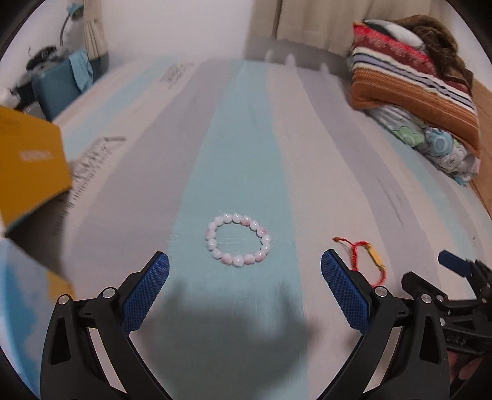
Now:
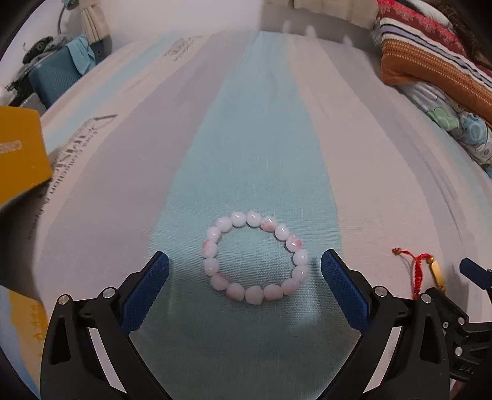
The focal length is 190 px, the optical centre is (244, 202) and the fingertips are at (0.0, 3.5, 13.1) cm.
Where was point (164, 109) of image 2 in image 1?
[167, 138]
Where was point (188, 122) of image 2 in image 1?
[188, 151]
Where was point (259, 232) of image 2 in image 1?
[240, 226]
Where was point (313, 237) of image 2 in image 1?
[275, 229]
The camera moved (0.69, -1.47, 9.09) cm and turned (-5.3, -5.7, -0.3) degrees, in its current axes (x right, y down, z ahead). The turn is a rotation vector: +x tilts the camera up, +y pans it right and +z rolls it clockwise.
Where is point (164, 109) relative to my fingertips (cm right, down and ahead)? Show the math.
In image 1: (167, 138)
Lens distortion: too large to triangulate
Depth by eye ~ 25.0 cm
Right of the camera ~ -12.5 cm
Down from the camera ~ -14.4 cm
From the fingertips = (right, down, depth) - fingertips = (-12.5, -14.4, 25.0) - (0.0, 3.5, 13.1) = (-12.5, -17.9, 11.9) cm
Would closing now pinch that exact spot? no
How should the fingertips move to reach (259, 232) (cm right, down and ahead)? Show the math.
In image 1: (240, 226)
Lens distortion: small
Without the rotation = (240, 226) rotated by (5.3, 5.7, 0.3) degrees = (259, 208)
Shift in y = 208 - 232 = -24 px
Pixels from centre = 208 - 202 = 6 px
Depth = (focal length * move down - pixels from centre * move ahead) / shift = (190 * (-1.47) - 6 * 9.09) / (-24) = (-279.3 - 54.54) / (-24) = -333.84 / (-24) = 13.9 cm
Right of the camera = (x - centre x) * depth / focal length = (259 - 244) * 13.9 / 190 = 1.1 cm
Down from the camera = (y - centre y) * depth / focal length = (232 - 202) * 13.9 / 190 = 2.2 cm
From the fingertips = (right, down, depth) - fingertips = (1.1, 2.2, 13.9) - (0.0, 3.5, 13.1) = (1.1, -1.3, 0.8) cm
Would closing now pinch that exact spot? maybe
